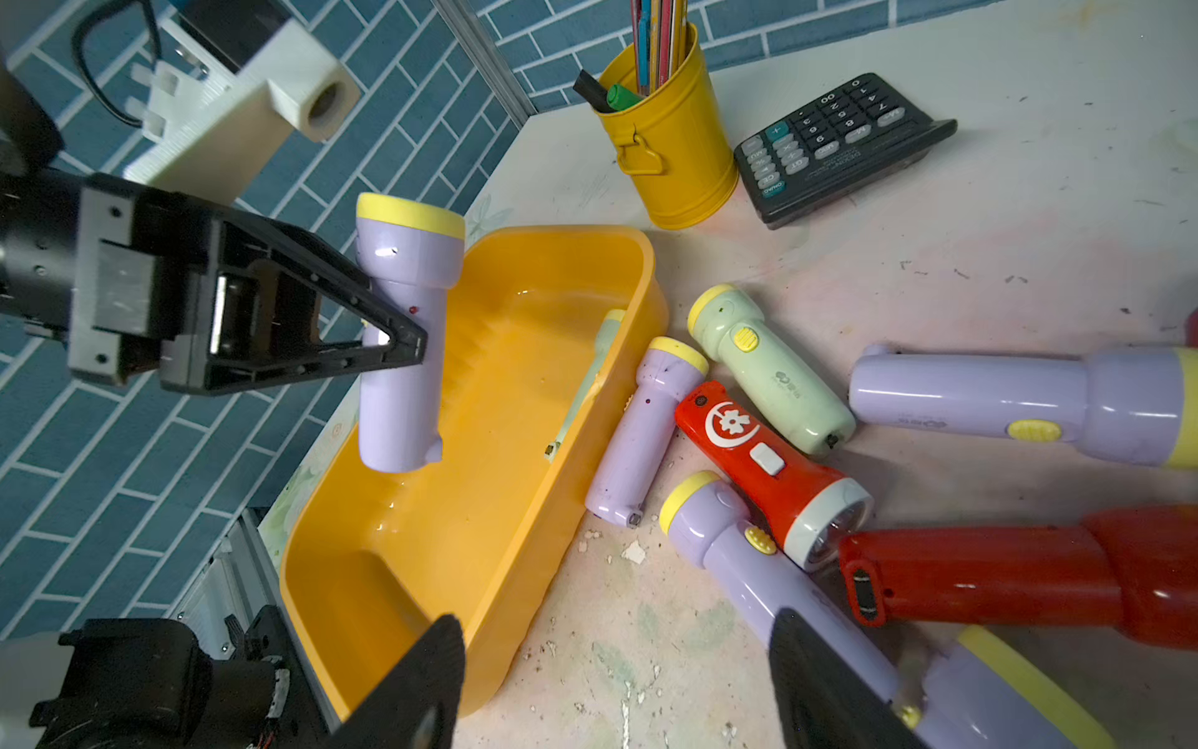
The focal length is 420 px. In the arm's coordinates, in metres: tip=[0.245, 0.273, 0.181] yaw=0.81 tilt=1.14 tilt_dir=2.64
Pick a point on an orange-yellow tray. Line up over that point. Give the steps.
Orange-yellow tray: at (451, 537)
Where the gripper would land: (769, 671)
Gap right in the picture ≈ -0.247 m
Gap up in the picture ≈ 0.096 m
Picture right, in the arm's axes = (cos(yaw), sin(yaw)) = (cos(0.81), sin(0.81)) = (0.689, 0.724)
Picture up, in the arm's axes = (-sin(yaw), cos(yaw)) = (-0.724, 0.689)
Move = gap right · picture right + gap up · picture up = -0.247 · (0.689, 0.724) + 0.096 · (-0.724, 0.689) = (-0.240, -0.113) m
Goal = tip + move = (0.245, 0.273) + (-0.240, -0.113) = (0.005, 0.160) m
Length of the move = √((-0.240)² + (-0.113)²) = 0.265 m
Lined up already (within 0.02 m)? 0.265 ≥ 0.02, so no
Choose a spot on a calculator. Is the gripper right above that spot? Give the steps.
Calculator: at (858, 133)
Where the gripper would land: (769, 671)
Gap right in the picture ≈ 0.138 m
Gap up in the picture ≈ 0.312 m
Picture right, in the arm's axes = (cos(yaw), sin(yaw)) = (cos(0.81), sin(0.81)) = (0.689, 0.724)
Picture up, in the arm's axes = (-sin(yaw), cos(yaw)) = (-0.724, 0.689)
Move = gap right · picture right + gap up · picture up = 0.138 · (0.689, 0.724) + 0.312 · (-0.724, 0.689) = (-0.131, 0.315) m
Goal = tip + move = (0.245, 0.273) + (-0.131, 0.315) = (0.114, 0.588) m
Length of the move = √((-0.131)² + 0.315²) = 0.341 m
Lined up (within 0.02 m)? 0.341 ≥ 0.02, so no
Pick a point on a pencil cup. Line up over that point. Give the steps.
Pencil cup: at (667, 133)
Where the gripper would land: (769, 671)
Gap right in the picture ≈ 0.013 m, after correcting for the viewing angle (in raw pixels, the point is left of the landing spot)
Gap up in the picture ≈ 0.326 m
Picture right, in the arm's axes = (cos(yaw), sin(yaw)) = (cos(0.81), sin(0.81)) = (0.689, 0.724)
Picture up, in the arm's axes = (-sin(yaw), cos(yaw)) = (-0.724, 0.689)
Move = gap right · picture right + gap up · picture up = 0.013 · (0.689, 0.724) + 0.326 · (-0.724, 0.689) = (-0.227, 0.234) m
Goal = tip + move = (0.245, 0.273) + (-0.227, 0.234) = (0.018, 0.507) m
Length of the move = √((-0.227)² + 0.234²) = 0.326 m
Lined up already (within 0.02 m)? 0.326 ≥ 0.02, so no
